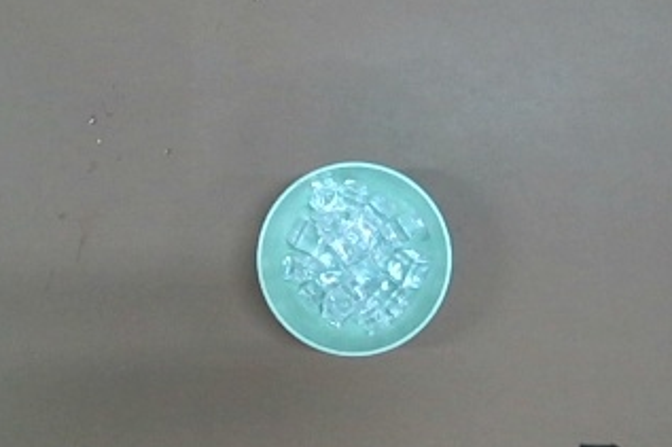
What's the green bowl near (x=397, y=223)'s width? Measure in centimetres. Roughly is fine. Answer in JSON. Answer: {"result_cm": 14}
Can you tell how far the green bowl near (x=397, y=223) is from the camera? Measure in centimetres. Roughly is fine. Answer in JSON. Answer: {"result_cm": 60}
